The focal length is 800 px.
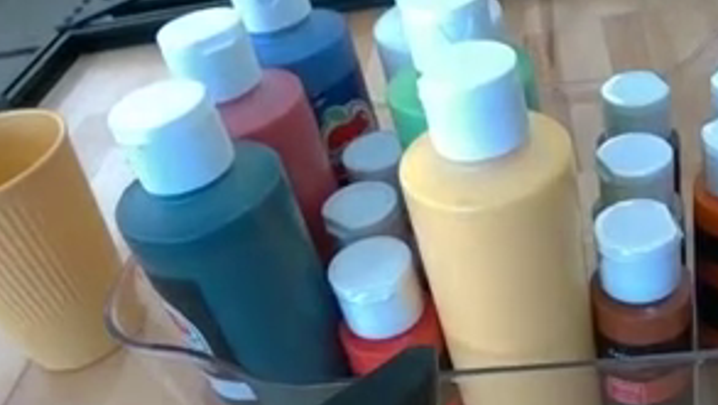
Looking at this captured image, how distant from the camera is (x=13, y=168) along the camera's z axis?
1.345 ft

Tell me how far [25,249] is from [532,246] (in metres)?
0.251

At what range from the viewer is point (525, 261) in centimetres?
21.1

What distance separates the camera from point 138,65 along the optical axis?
27.98 inches

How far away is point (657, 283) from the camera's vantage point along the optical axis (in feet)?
0.746

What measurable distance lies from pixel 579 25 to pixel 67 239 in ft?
1.252

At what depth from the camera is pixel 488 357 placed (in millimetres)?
233

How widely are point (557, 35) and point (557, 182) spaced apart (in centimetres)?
39.7

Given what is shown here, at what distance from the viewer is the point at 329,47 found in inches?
12.41

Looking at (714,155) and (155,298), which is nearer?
(714,155)

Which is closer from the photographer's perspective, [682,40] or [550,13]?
[682,40]

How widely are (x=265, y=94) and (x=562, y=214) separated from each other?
0.378 feet

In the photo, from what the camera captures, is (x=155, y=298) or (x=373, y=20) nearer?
(x=155, y=298)

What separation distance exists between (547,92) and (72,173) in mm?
285

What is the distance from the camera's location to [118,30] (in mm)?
751

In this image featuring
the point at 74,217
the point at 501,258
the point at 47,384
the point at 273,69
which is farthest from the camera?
the point at 47,384

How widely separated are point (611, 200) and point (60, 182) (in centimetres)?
24.0

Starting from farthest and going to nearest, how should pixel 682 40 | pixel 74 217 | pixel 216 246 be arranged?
pixel 682 40 → pixel 74 217 → pixel 216 246

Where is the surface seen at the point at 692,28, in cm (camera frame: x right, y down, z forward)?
(23.6, -12.5, 53.5)

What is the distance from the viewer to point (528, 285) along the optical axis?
0.707 ft

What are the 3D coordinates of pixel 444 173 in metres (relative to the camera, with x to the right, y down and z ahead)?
(0.023, -0.008, 0.211)

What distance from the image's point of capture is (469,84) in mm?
198

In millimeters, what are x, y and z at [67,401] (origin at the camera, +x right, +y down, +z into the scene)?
(-133, 94, 401)
